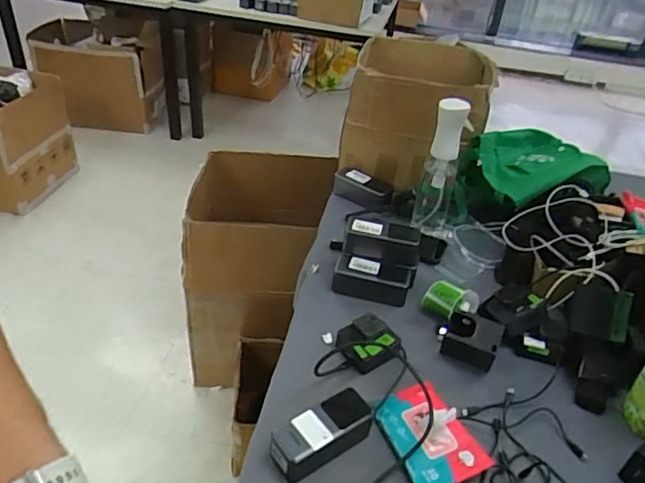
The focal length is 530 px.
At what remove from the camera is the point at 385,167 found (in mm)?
1171

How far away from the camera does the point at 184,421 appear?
5.062 feet

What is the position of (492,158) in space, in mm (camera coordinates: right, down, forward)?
(363, -176, 1136)

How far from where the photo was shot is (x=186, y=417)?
5.085ft

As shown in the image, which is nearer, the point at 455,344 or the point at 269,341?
the point at 455,344

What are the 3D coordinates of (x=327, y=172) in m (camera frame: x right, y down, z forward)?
(0.015, -0.216, 1.656)

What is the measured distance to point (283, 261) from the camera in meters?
1.361

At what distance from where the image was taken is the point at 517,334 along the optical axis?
84.8cm

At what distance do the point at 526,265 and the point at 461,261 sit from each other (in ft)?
0.413

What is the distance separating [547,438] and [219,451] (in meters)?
0.986

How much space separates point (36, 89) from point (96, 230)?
686 mm

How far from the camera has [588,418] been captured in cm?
76.4

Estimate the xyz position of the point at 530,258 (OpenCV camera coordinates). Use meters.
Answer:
(0.375, 0.030, 0.961)

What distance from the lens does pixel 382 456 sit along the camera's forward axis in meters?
0.673

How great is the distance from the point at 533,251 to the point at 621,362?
24.1cm

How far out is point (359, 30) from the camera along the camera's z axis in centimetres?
250.8

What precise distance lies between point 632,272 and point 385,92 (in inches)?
22.50

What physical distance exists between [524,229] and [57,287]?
1649 millimetres

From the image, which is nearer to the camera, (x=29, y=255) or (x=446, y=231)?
(x=446, y=231)

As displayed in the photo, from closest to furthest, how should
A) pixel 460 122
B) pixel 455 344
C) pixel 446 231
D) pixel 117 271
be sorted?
pixel 455 344 → pixel 460 122 → pixel 446 231 → pixel 117 271

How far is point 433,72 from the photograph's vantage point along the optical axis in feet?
4.287

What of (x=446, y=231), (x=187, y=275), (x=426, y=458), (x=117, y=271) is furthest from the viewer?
(x=117, y=271)
